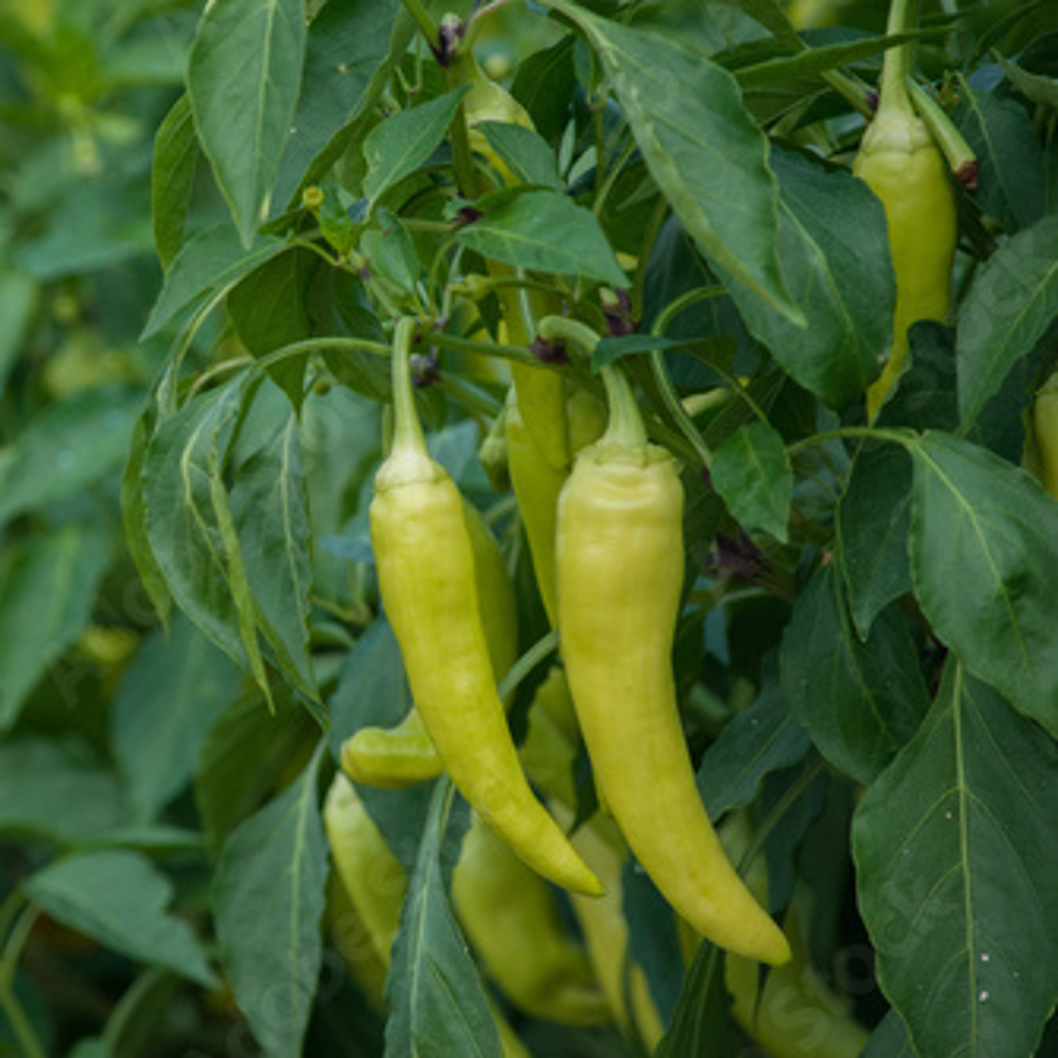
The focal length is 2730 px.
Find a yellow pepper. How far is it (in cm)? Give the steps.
Pixel: (639, 677)
Edges: (607, 374), (715, 942)
Size in the image = sqrt((715 - 607)^2 + (942 - 374)^2) = 578 px
Physical size ≈ 15.3 cm
Depth = focal length * physical size / size in the image = 2730 * 15.3 / 578 = 72.3 cm
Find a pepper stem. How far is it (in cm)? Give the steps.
Pixel: (402, 390)
Edges: (402, 317), (408, 450)
Size in the image = sqrt((408 - 402)^2 + (450 - 317)^2) = 133 px
Physical size ≈ 3.5 cm
Depth = focal length * physical size / size in the image = 2730 * 3.5 / 133 = 71.8 cm
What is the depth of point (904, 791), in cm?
75.5
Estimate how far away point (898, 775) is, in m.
0.76
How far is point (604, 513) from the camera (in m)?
0.71
